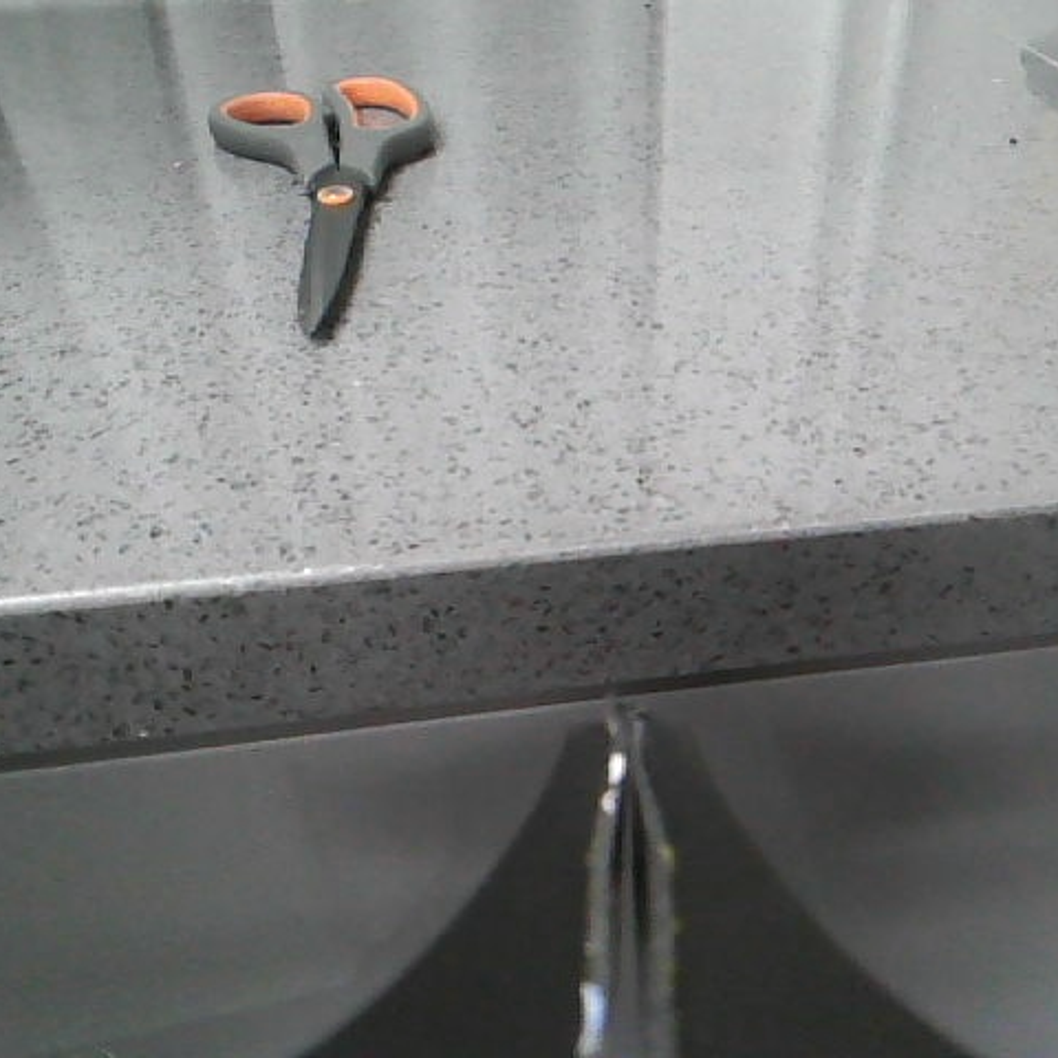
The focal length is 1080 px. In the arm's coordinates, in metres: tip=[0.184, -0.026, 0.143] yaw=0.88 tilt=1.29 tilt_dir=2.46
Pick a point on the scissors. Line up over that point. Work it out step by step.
Scissors: pixel (322, 168)
Going straight down, the gripper lands at: (648, 1004)
Error right in the image ≈ -0.097 m
Error up in the image ≈ 0.279 m
Image right, in the arm's axes = (cos(yaw), sin(yaw)) = (cos(0.88), sin(0.88)) = (0.637, 0.771)
Image up, in the arm's axes = (-sin(yaw), cos(yaw)) = (-0.771, 0.637)
Move = error right * image right + error up * image up = -0.097 * (0.637, 0.771) + 0.279 * (-0.771, 0.637) = (-0.277, 0.103) m
New position = tip + move = (0.184, -0.026) + (-0.277, 0.103) = (-0.093, 0.077) m
Distance to move = sqrt((-0.277)^2 + 0.103^2) = 0.296 m
Lined up already (within 0.02 m)? 0.296 >= 0.02, so no
